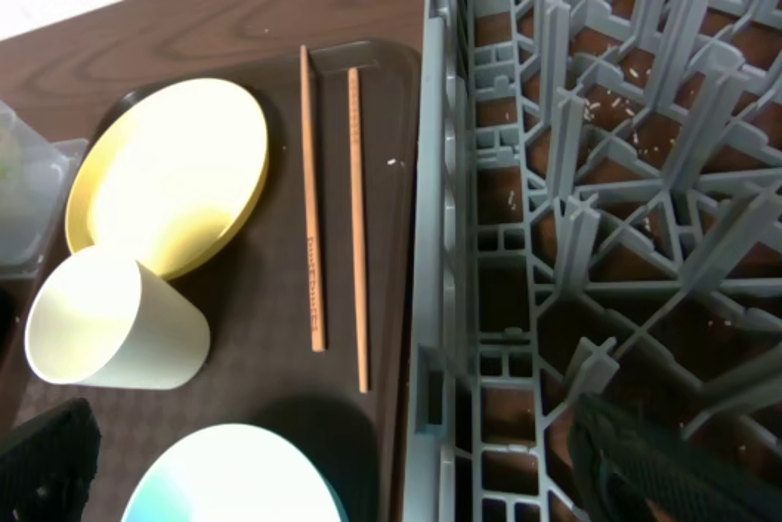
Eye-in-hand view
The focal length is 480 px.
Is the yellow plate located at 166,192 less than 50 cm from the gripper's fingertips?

yes

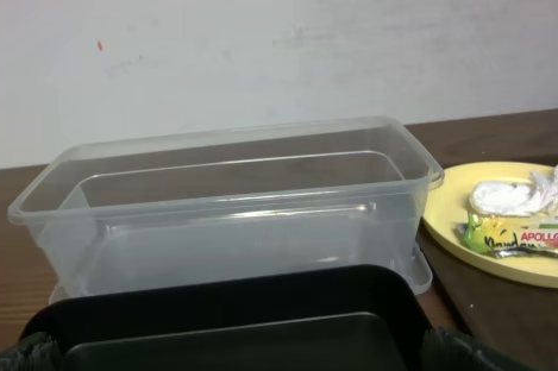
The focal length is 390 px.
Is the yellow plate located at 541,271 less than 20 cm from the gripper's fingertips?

no

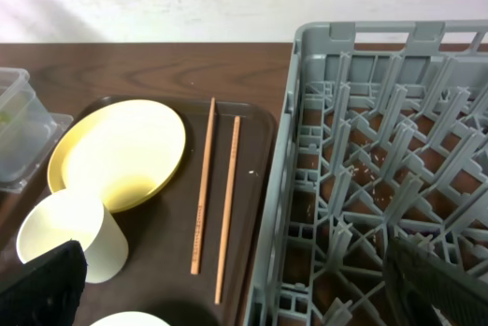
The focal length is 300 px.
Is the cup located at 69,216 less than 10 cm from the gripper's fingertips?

no

